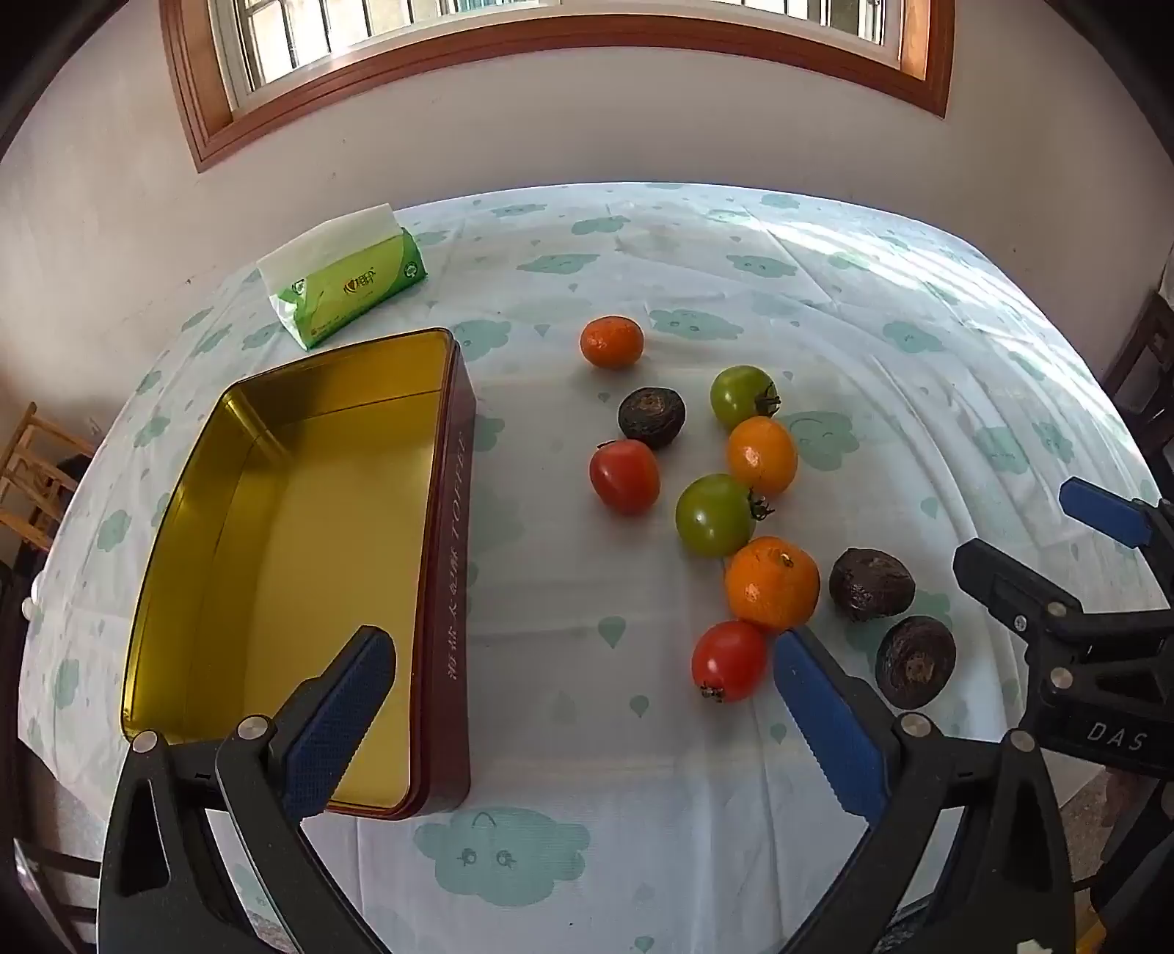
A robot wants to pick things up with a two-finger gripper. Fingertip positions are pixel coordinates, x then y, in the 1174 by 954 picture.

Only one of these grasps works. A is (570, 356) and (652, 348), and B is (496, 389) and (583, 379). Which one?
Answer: A

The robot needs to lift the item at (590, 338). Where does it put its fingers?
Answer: [[547, 357], [678, 354]]

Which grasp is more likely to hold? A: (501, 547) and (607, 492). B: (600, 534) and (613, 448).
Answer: B

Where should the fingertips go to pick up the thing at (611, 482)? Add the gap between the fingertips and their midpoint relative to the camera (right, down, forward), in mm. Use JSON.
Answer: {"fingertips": [[569, 489], [679, 491]], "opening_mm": 53, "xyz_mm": [19, -4, 215]}

